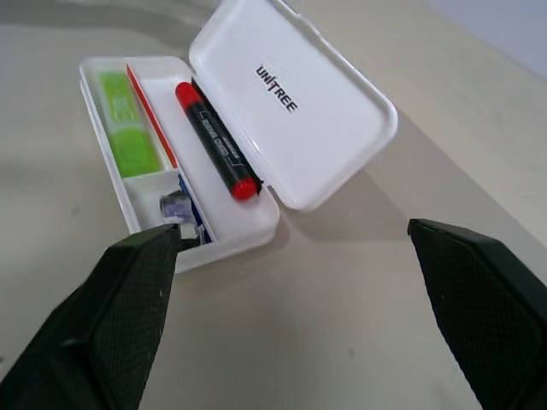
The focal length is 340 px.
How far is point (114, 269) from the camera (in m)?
0.07
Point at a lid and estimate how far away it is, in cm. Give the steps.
Pixel: (302, 114)
Opposite edges: (237, 140), (331, 46)
Size in pixels = sqrt((331 - 237)^2 + (140 - 46)^2) = 133 px
Real size: about 9.2 cm
Distance from the camera = focal length * real size / size in pixels = 340 * 9.2 / 133 = 23.5 cm
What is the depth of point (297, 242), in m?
0.22
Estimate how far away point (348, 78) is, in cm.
20.3
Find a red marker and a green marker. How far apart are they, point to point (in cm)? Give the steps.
Red marker: at (240, 183), depth: about 22.0 cm
Green marker: at (135, 157), depth: about 22.1 cm
Difference across the image: about 7.1 cm
Depth difference = 22.1 - 22.0 = 0.1 cm
Distance = sqrt(difference across the image^2 + depth difference^2) = sqrt(7.1^2 + 0.1^2) = 7.1 cm
